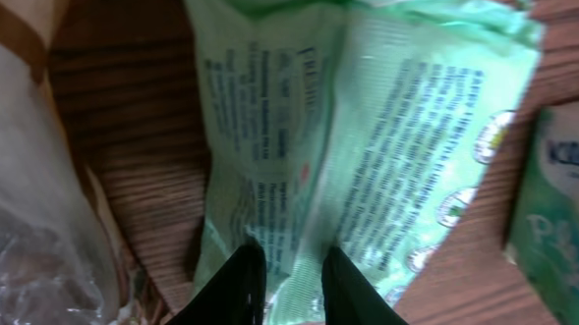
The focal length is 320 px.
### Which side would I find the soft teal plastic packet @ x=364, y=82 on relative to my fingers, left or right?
Right

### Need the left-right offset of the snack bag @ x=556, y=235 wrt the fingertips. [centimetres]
Right by 9.2 cm

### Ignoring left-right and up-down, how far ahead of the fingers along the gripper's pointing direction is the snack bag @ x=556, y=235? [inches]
Around 0.5 in

